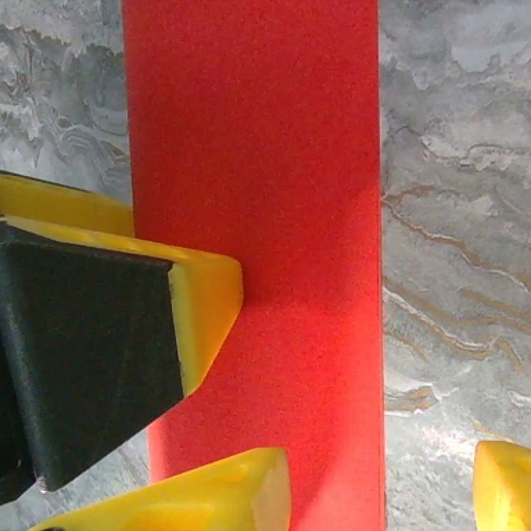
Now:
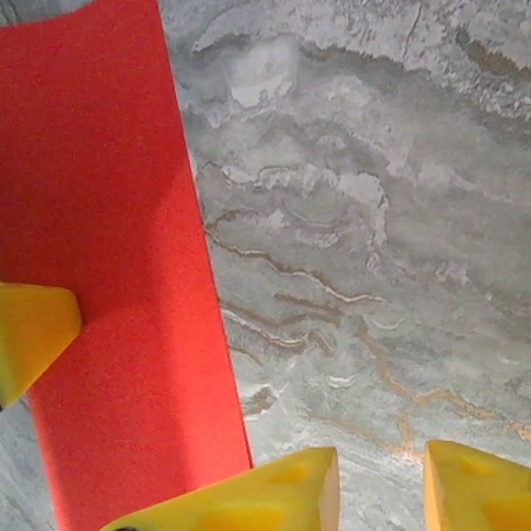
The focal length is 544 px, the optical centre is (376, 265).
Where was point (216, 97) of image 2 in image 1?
[430, 55]
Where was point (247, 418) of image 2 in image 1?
[395, 413]
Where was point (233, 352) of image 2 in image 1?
[393, 341]
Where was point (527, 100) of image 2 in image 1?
out of view
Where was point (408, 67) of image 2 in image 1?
out of view
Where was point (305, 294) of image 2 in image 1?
[502, 296]
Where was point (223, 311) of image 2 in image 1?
[390, 294]
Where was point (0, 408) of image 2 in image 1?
moved
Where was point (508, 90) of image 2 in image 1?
out of view
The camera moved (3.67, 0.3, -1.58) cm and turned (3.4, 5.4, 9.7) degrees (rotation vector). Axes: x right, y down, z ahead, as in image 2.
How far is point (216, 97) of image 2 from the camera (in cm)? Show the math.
Match in image 1: (430, 55)
Lens distortion: small
With the camera's turn undone = (430, 55) rotated by (-3.4, -5.4, -9.7) degrees = (346, 90)
Parallax in x = 346 − 216 = 130 px
Pixels from centre = 346 − 376 = -30 px
Depth = (focal length × move right − pixels from centre × move ahead) ÷ parallax = (544 × 3.67 − (-30) × (-1.58)) ÷ 130 = (1996.48 − 47.4) ÷ 130 = 1949.08 ÷ 130 = 15.0 cm
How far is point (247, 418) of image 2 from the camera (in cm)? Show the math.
Match in image 1: (395, 413)
Lens distortion: small
With the camera's turn undone = (395, 413) rotated by (-3.4, -5.4, -9.7) degrees = (372, 447)
Parallax in x = 372 − 247 = 125 px
Pixels from centre = 372 − 376 = -4 px
Depth = (focal length × move right − pixels from centre × move ahead) ÷ parallax = (544 × 3.67 − (-4) × (-1.58)) ÷ 125 = (1996.48 − 6.32) ÷ 125 = 1990.16 ÷ 125 = 15.9 cm
